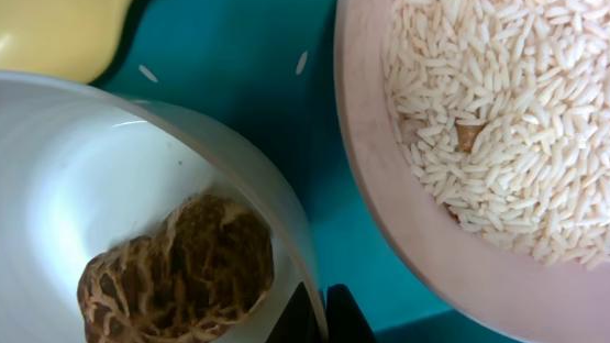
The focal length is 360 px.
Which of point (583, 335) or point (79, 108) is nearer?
point (583, 335)

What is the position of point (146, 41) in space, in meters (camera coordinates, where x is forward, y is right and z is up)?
(0.099, -0.043, 0.035)

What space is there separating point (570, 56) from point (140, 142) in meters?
0.12

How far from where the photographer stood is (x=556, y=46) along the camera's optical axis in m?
0.08

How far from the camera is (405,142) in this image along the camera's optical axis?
88 mm

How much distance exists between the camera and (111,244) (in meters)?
0.12

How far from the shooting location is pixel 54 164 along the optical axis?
0.11 metres

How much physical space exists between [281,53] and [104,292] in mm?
82

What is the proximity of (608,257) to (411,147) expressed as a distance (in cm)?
5.6

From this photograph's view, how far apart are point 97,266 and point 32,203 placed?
28mm

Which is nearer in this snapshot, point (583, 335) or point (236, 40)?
point (583, 335)

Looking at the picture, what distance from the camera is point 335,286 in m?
0.09

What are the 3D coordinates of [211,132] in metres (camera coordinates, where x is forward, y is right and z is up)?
(0.092, -0.023, 0.010)

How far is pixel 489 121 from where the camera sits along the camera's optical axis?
84mm

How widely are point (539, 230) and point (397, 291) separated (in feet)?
0.17

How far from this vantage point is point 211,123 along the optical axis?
0.326 ft

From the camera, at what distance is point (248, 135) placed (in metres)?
0.10

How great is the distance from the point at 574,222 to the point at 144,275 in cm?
11.2

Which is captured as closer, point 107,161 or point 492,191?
point 492,191

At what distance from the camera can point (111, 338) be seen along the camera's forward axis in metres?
0.10

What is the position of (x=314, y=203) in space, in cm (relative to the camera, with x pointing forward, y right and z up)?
(11.1, 0.3, -1.0)
